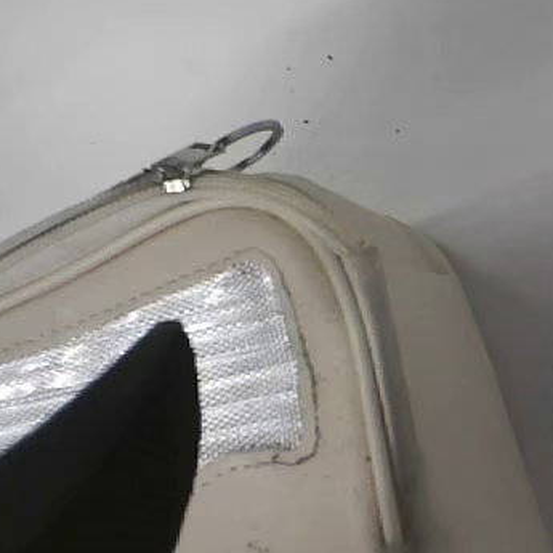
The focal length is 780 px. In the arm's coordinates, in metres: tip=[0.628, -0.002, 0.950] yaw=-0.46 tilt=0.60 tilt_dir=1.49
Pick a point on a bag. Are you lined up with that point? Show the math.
Bag: pixel (361, 502)
Where the gripper would land, going straight down: (489, 343)
Gap right in the image ~ -0.018 m
Gap up in the image ~ -0.030 m
Image right, in the arm's axes = (cos(yaw), sin(yaw)) = (cos(-0.46), sin(-0.46)) = (0.896, -0.444)
Image up, in the arm's axes = (-sin(yaw), cos(yaw)) = (0.444, 0.896)
Move = gap right * image right + gap up * image up = -0.018 * (0.896, -0.444) + (-0.030) * (0.444, 0.896) = (-0.029, -0.019) m
New position = tip + move = (0.628, -0.002) + (-0.029, -0.019) = (0.599, -0.021) m
Distance to move = sqrt((-0.029)**2 + (-0.019)**2) = 0.035 m
Lined up (within 0.02 m)? 0.035 >= 0.02, so no
